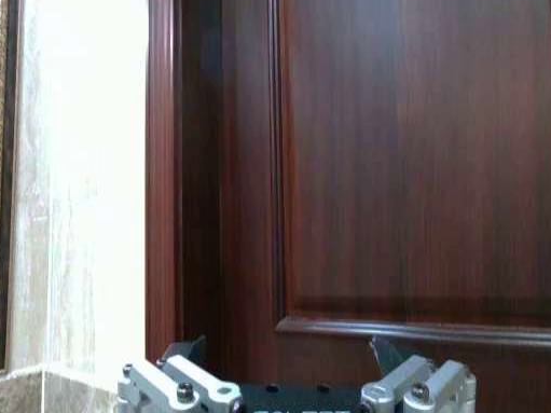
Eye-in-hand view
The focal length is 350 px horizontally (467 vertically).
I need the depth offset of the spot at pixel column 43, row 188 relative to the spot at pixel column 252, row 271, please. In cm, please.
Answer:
About 21.8 cm.
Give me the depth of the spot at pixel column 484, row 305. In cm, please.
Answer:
About 43.7 cm.
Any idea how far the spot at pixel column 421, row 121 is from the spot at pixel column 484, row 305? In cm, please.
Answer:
About 20.2 cm.
